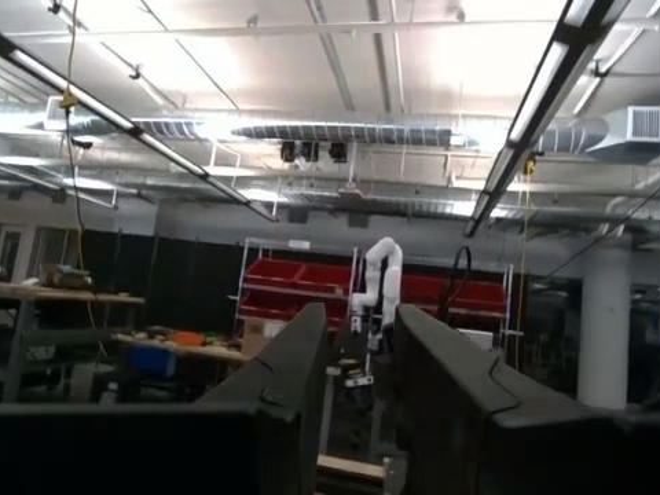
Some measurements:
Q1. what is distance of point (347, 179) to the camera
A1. ~14.8 ft

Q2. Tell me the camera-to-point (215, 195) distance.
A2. ~16.0 ft

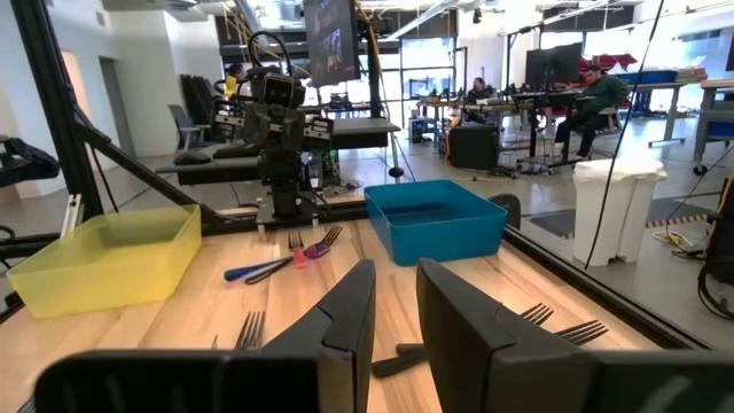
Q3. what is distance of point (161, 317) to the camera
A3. ~1.5 ft

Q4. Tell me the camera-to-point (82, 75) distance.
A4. ~14.6 ft

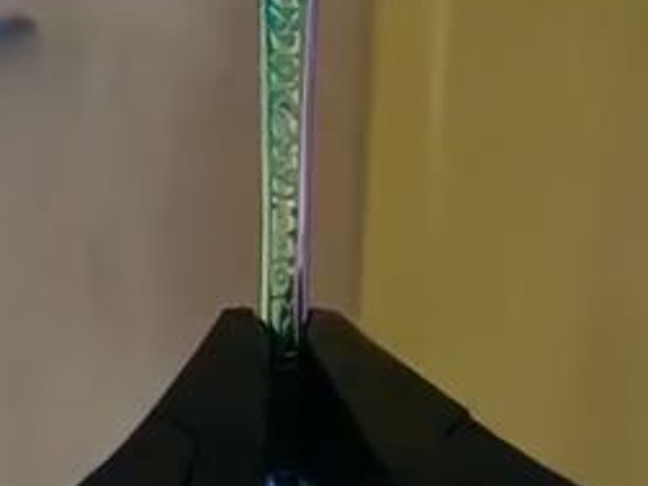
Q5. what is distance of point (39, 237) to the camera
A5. ~0.6 ft

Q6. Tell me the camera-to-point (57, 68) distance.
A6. ~0.5 ft

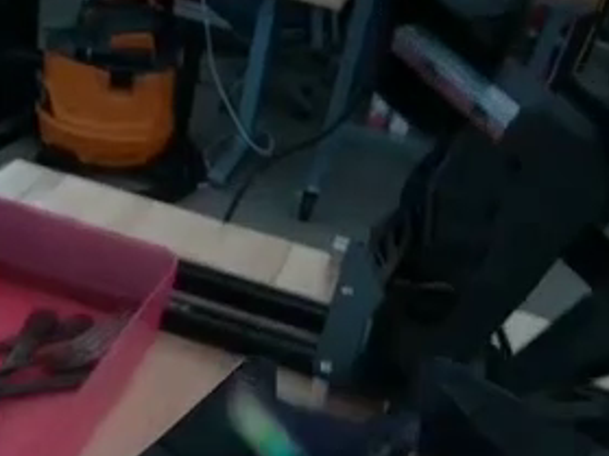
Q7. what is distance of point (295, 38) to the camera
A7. ~10.7 ft

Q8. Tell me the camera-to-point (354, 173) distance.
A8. ~9.7 ft

